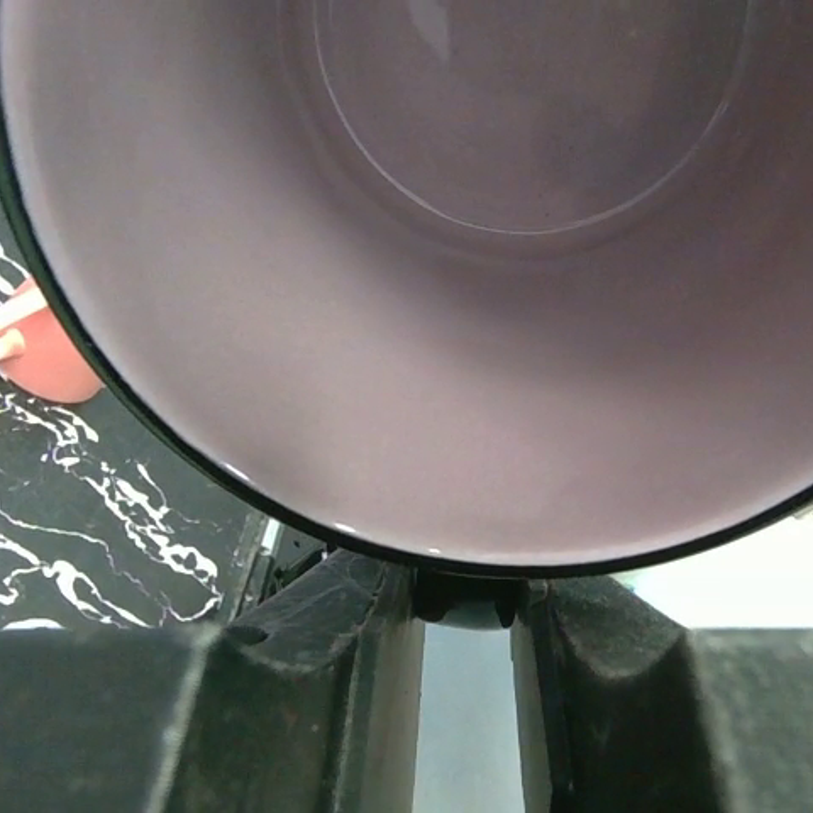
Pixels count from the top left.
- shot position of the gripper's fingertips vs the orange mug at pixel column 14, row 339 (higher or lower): Lower
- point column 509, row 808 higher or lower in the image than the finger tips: Lower
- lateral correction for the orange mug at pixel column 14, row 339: Left
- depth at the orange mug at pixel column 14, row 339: 47 cm
